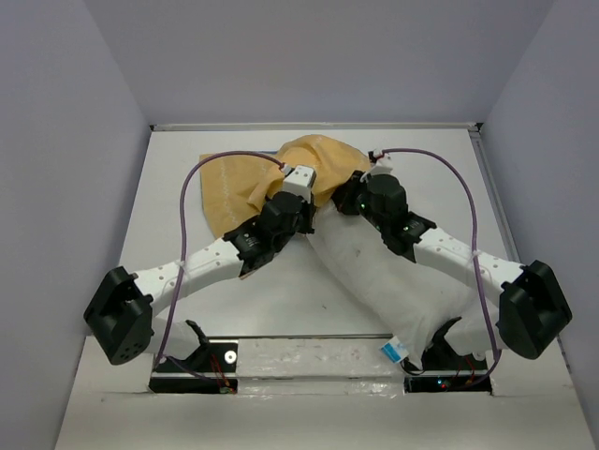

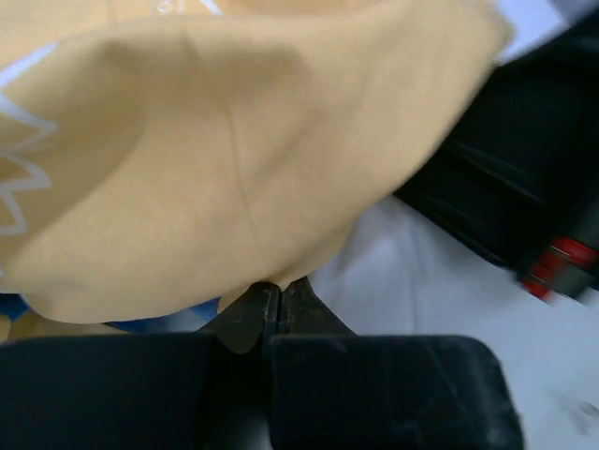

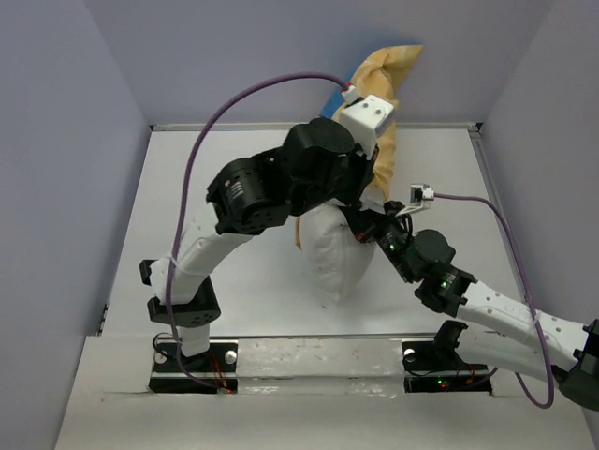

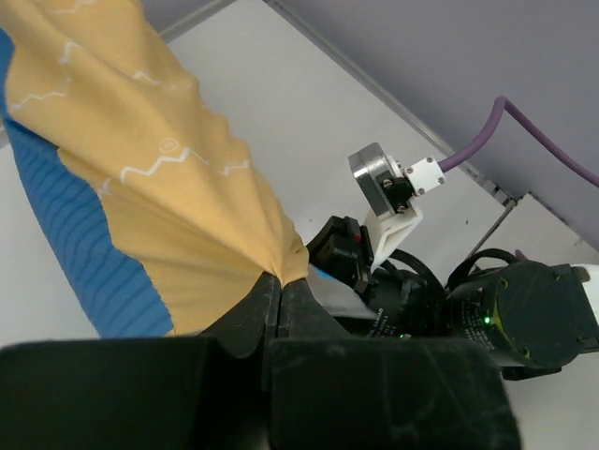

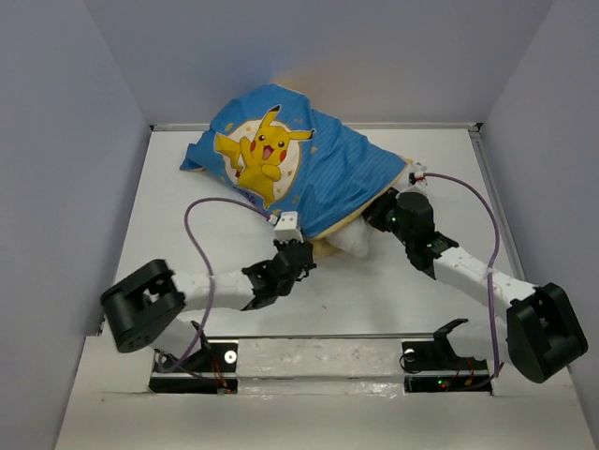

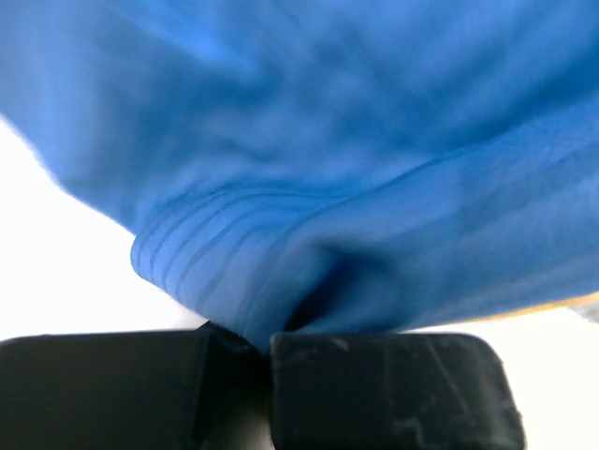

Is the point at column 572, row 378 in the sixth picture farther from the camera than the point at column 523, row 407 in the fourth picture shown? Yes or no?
no
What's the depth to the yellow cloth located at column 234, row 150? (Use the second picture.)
approx. 4.5 inches
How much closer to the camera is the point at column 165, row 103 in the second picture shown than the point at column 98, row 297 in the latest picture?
1.8 inches
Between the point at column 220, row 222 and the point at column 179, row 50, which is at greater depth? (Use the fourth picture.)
the point at column 179, row 50
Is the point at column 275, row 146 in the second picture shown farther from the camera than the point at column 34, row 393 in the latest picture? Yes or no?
yes
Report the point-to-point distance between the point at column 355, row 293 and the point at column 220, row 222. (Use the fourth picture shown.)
approx. 5.0 inches
